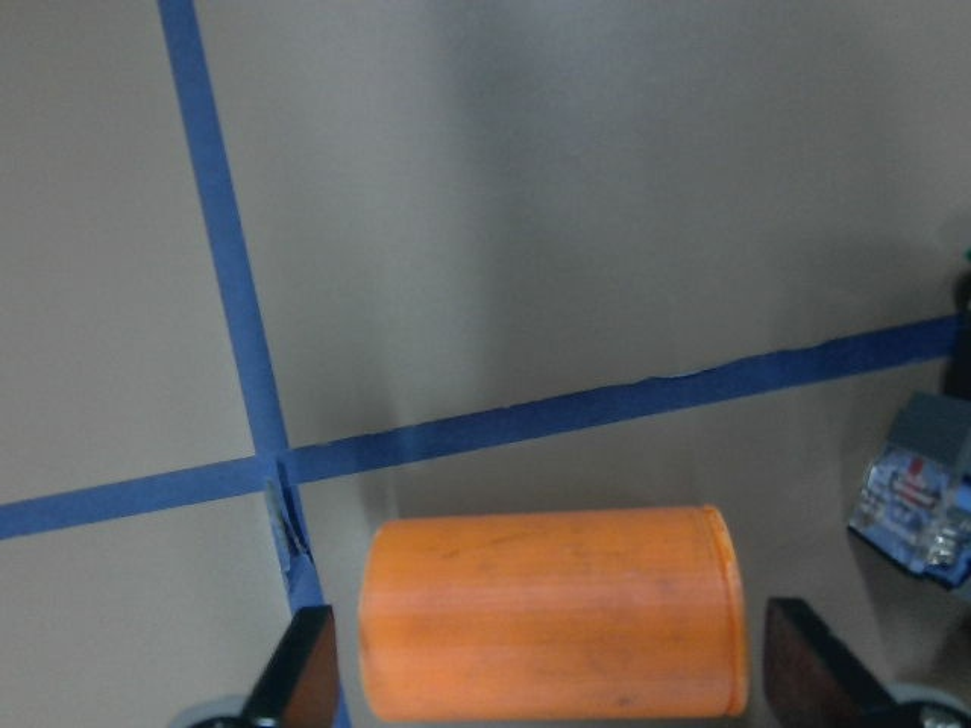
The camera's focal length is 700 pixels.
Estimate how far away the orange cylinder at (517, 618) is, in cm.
14.8
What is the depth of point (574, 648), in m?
0.146
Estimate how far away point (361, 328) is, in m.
0.191
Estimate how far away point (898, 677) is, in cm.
18.3
